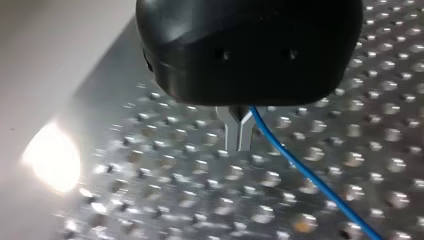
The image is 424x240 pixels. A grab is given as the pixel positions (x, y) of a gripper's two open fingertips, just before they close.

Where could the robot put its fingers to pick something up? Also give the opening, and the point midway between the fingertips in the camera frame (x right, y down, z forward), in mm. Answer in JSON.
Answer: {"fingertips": [[233, 158], [291, 116]], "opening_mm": 44, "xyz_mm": [27, 4, 173]}

